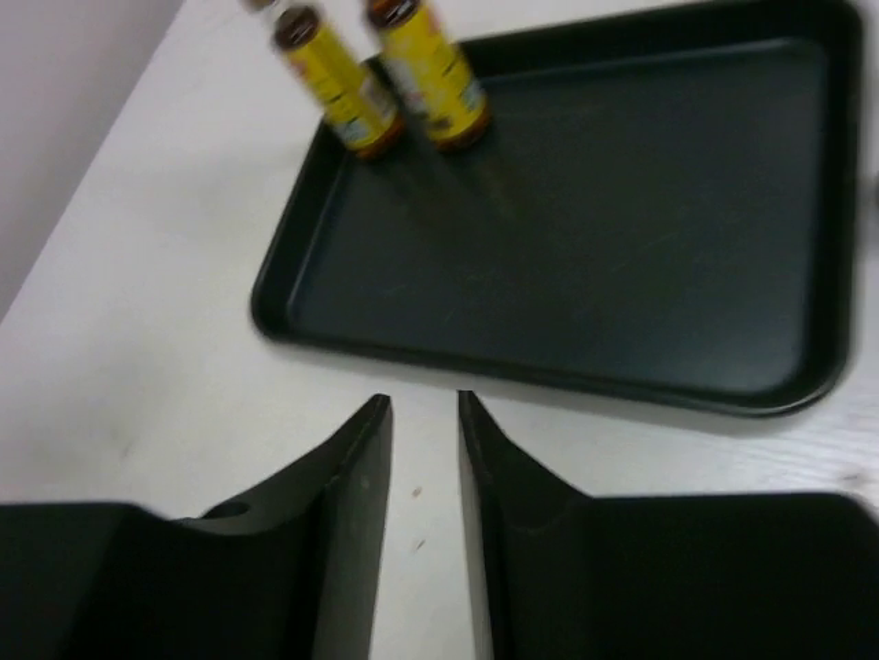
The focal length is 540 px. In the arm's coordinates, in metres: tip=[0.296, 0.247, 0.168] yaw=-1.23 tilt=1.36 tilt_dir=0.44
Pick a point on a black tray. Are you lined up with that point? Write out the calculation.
Black tray: pixel (642, 239)
Spot straight below the gripper: (553, 493)
Gap right in the picture ≈ 0.064 m
Gap up in the picture ≈ 0.129 m
Picture right, in the arm's axes = (cos(yaw), sin(yaw)) = (cos(-1.23), sin(-1.23)) = (0.334, -0.942)
Picture up, in the arm's axes = (-sin(yaw), cos(yaw)) = (0.942, 0.334)
Move = gap right × picture right + gap up × picture up = 0.064 × (0.334, -0.942) + 0.129 × (0.942, 0.334) = (0.143, -0.017) m
New position = tip + move = (0.296, 0.247) + (0.143, -0.017) = (0.439, 0.230) m
Length of the move = √(0.143² + (-0.017)²) = 0.144 m
Lined up (within 0.02 m)? 0.144 ≥ 0.02, so no
